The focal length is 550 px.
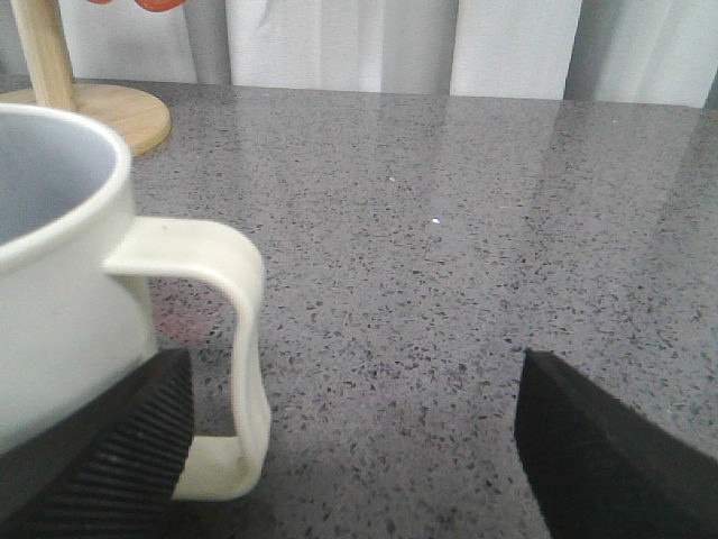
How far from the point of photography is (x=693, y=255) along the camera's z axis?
0.273 metres

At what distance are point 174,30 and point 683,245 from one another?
39.1 cm

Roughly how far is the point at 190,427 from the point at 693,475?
87 mm

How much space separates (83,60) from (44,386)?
0.449 metres

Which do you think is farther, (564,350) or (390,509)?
(564,350)

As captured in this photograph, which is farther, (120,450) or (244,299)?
(244,299)

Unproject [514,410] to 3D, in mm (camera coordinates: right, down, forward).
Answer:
(53, 52, 187)

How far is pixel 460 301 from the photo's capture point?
0.234 meters

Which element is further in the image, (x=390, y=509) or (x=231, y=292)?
(x=390, y=509)

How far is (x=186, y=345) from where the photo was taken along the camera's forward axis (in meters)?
0.206

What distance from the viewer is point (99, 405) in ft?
0.288

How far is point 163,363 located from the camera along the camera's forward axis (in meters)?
0.104

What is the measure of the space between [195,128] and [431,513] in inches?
12.07

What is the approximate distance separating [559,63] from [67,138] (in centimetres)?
40.5

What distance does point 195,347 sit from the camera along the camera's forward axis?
0.674 feet

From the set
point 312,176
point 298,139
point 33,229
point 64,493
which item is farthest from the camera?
point 298,139

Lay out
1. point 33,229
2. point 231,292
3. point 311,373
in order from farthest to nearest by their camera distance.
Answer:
point 311,373 → point 33,229 → point 231,292

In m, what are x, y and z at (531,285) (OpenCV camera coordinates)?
(0.078, 0.013, 0.246)

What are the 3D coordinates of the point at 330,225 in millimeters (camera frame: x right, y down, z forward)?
(-13, -16, 282)

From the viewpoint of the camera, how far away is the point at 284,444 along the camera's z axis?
0.564 feet

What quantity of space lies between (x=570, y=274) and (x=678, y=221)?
0.304ft

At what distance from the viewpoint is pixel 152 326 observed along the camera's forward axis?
13.3cm

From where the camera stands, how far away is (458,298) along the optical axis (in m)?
0.236
